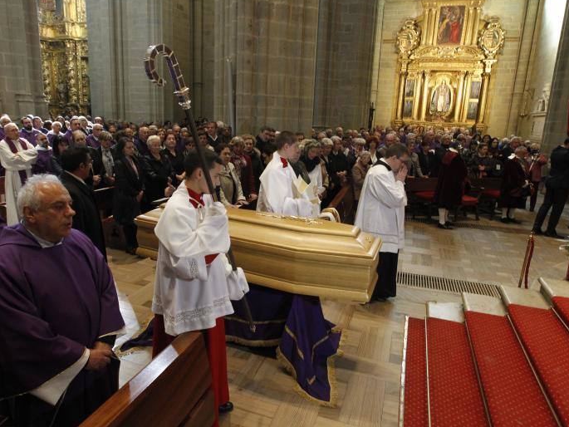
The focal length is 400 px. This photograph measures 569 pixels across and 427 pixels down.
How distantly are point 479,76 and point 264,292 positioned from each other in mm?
22290

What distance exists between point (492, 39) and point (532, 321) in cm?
2177

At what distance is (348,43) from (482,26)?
1238 cm

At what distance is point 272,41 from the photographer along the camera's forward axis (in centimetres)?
728

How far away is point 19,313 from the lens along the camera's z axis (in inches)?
63.4

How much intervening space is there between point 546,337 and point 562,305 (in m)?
0.47

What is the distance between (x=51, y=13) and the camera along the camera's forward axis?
19872 mm

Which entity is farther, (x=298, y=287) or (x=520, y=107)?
(x=520, y=107)

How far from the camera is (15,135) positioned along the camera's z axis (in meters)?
6.13

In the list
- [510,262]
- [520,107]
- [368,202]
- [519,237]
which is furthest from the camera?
[520,107]

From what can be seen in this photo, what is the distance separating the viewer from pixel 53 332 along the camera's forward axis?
1733 millimetres

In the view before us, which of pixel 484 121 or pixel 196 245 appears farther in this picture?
pixel 484 121

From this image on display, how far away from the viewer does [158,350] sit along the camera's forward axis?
267cm

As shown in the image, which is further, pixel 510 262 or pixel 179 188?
pixel 510 262

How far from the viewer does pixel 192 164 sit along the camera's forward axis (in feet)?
7.52

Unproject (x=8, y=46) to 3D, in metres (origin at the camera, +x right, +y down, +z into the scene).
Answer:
(-7.45, -4.52, 10.71)

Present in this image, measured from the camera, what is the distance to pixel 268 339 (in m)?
3.48

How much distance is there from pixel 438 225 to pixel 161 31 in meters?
12.0

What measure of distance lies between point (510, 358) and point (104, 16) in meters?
16.8

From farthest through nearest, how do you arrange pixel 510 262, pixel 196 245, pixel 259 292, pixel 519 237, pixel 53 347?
pixel 519 237 > pixel 510 262 > pixel 259 292 > pixel 196 245 > pixel 53 347

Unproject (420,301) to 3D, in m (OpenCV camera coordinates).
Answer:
(1.60, 1.04, 4.77)

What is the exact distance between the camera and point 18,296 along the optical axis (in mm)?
1642

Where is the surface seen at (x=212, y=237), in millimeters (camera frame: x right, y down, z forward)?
(-384, 126, 2128)
